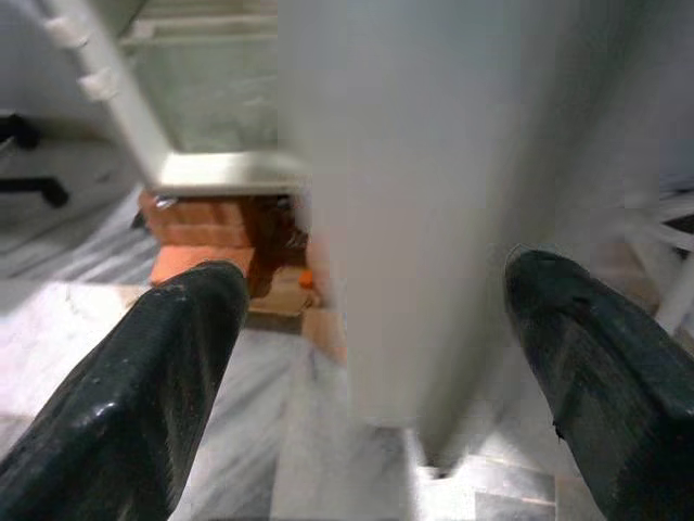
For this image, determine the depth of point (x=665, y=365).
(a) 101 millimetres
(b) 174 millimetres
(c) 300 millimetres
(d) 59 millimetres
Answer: (d)
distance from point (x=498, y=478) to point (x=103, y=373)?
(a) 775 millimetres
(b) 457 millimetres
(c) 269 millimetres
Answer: (a)
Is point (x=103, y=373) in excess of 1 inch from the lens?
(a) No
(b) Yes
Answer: (b)
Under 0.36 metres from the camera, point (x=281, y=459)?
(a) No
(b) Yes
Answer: (a)
